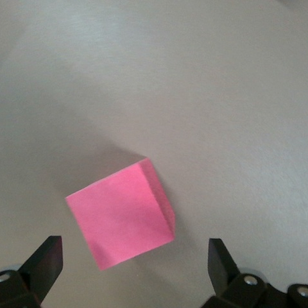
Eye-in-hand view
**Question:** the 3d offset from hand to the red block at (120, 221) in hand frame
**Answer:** 11 millimetres to the left, 16 millimetres up and 10 millimetres forward, relative to the hand.

